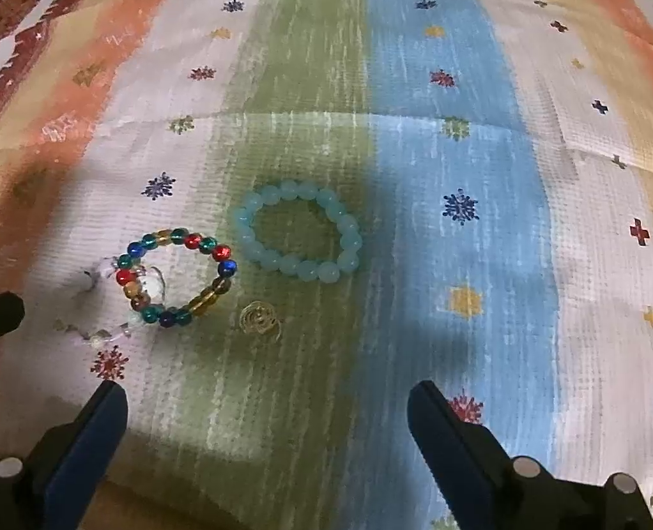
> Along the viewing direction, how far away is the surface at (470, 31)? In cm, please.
Approximately 29.0 cm.
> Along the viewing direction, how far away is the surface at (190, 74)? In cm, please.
Approximately 28.3 cm.
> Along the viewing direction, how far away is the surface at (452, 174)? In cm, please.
Approximately 23.1 cm.
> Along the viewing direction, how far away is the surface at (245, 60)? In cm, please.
Approximately 28.5 cm.
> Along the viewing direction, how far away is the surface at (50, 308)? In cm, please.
Approximately 20.4 cm.
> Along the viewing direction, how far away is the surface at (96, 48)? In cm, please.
Approximately 32.0 cm.
